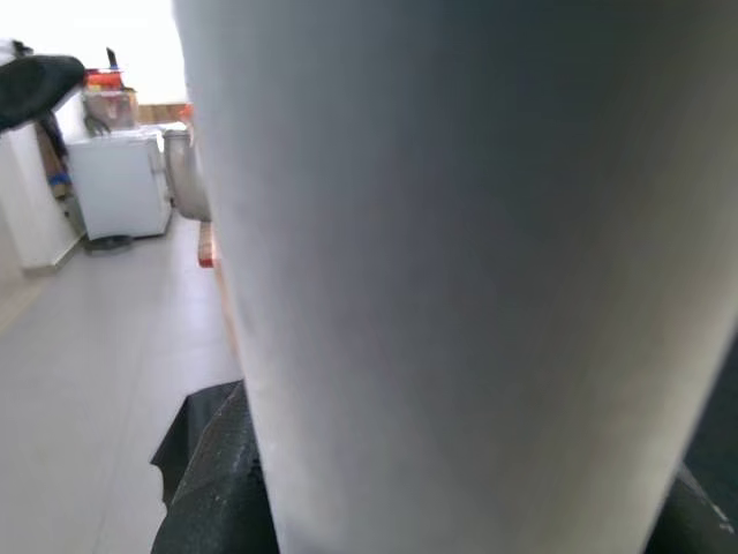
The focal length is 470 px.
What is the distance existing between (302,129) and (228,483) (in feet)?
0.149

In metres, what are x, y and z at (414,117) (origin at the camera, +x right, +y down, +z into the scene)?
(0.004, -0.014, 0.042)

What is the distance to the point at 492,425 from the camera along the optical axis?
52 millimetres

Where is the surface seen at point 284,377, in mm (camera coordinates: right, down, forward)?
(-10, 13, 56)

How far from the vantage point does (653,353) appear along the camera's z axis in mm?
50

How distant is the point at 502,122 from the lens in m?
0.041

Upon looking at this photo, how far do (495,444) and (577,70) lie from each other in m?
0.039

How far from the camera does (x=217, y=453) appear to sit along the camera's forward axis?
63 mm

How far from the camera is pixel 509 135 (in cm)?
4.1

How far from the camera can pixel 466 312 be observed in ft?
0.155

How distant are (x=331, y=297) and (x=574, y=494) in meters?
0.039

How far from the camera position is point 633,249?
4.5 cm

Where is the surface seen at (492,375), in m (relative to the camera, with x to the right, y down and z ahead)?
(0.013, 0.011, 0.050)

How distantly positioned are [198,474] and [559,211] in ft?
0.178

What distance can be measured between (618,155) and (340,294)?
0.029 m

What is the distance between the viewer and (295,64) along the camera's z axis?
1.65 inches

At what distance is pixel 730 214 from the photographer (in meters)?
0.046
